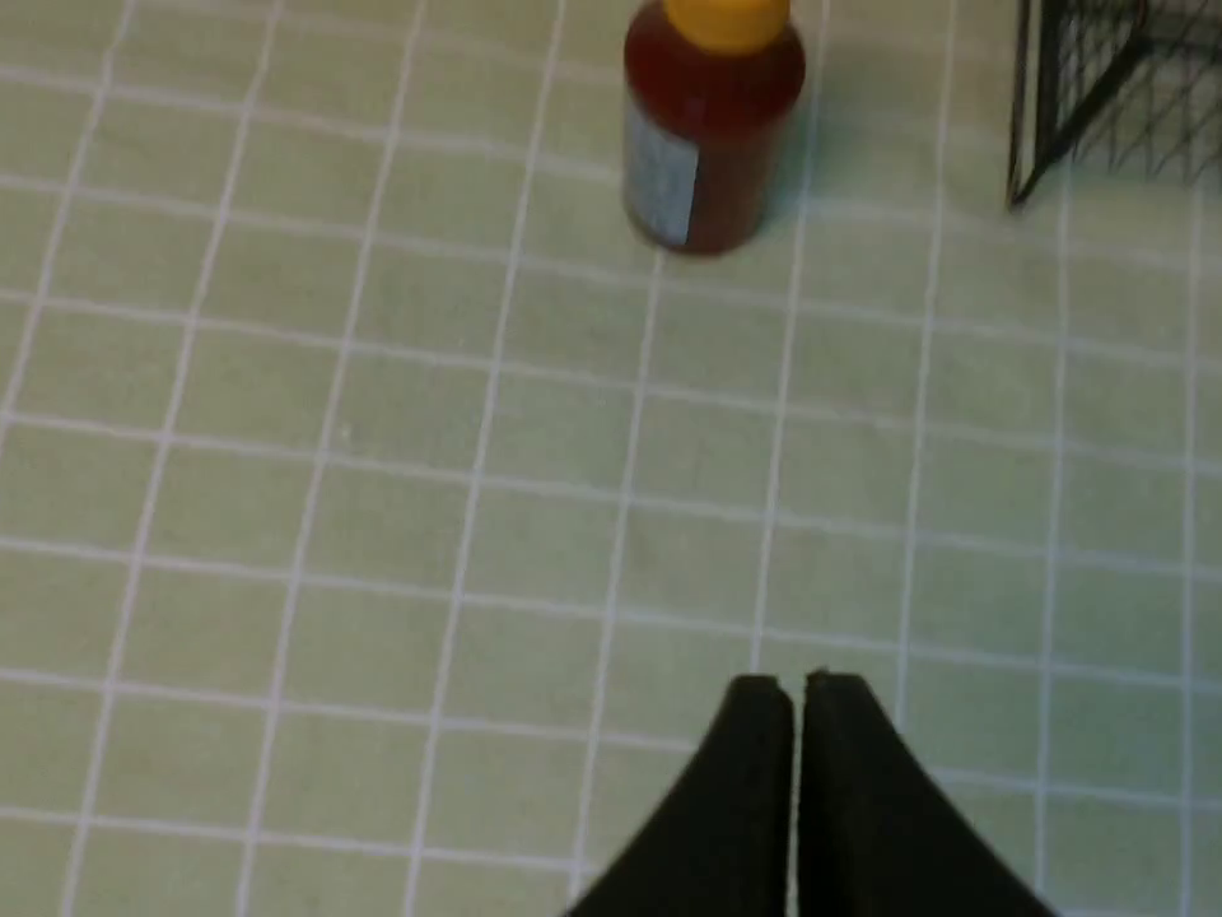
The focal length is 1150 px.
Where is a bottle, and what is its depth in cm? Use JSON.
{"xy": [710, 49], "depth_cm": 29.4}
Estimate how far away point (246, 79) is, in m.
0.395
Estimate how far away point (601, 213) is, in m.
0.398
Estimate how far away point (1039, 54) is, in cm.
43.6
